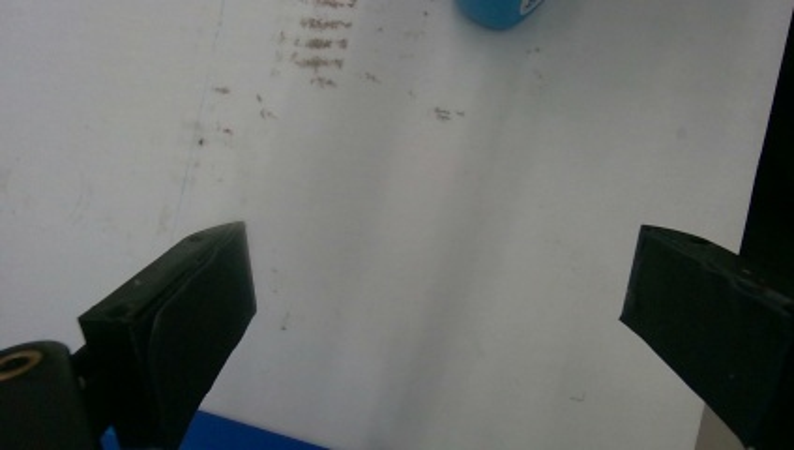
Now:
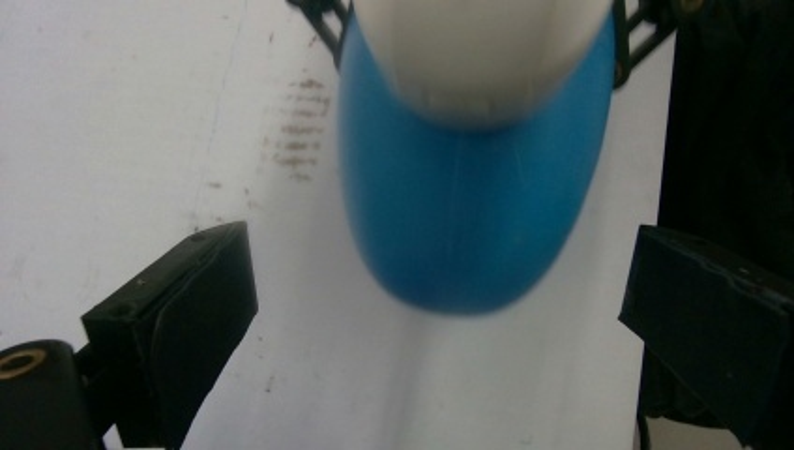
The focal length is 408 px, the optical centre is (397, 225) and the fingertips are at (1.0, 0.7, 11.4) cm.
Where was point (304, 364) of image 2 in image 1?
[323, 303]
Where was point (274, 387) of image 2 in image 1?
[290, 325]
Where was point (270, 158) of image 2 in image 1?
[288, 58]
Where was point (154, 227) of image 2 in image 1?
[153, 139]
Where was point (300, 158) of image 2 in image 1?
[323, 59]
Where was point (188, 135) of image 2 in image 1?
[189, 28]
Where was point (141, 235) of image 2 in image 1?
[138, 147]
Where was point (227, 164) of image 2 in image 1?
[236, 65]
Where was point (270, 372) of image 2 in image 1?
[286, 308]
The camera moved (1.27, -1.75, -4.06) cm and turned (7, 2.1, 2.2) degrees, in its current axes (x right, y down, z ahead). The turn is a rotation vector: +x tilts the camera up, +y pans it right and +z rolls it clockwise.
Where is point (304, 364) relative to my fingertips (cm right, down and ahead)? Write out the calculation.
Match in image 1: (323, 303)
Lens distortion: small
With the camera's turn undone = (323, 303) rotated by (-7, -2.1, -2.2) degrees = (309, 360)
Disparity in x = 309 - 304 = 5 px, too small to triangulate
Estimated depth ~ 25.5 cm
Right of the camera = (x - centre x) * depth / focal length = (304 - 397) * 25.5 / 408 = -5.8 cm
Down from the camera = (y - centre y) * depth / focal length = (364 - 225) * 25.5 / 408 = 8.7 cm
From the fingertips = (right, down, depth) - fingertips = (-5.8, 8.7, 25.5) - (1.0, 0.7, 11.4) = (-6.8, 8.0, 14.1) cm
Is that point where the fingertips would close? no
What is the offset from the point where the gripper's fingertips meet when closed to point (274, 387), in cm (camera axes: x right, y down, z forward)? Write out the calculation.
Match in image 1: (290, 325)
Lens distortion: small
With the camera's turn undone = (290, 325) rotated by (-7, -2.1, -2.2) degrees = (274, 386)
Disparity in y = 386 - 387 = -1 px, too small to triangulate
Estimated depth ~ 25.4 cm
Right of the camera = (x - centre x) * depth / focal length = (274 - 397) * 25.4 / 408 = -7.7 cm
Down from the camera = (y - centre y) * depth / focal length = (387 - 225) * 25.4 / 408 = 10.1 cm
From the fingertips = (right, down, depth) - fingertips = (-7.7, 10.1, 25.4) - (1.0, 0.7, 11.4) = (-8.7, 9.4, 14.0) cm
Is that point where the fingertips would close? no
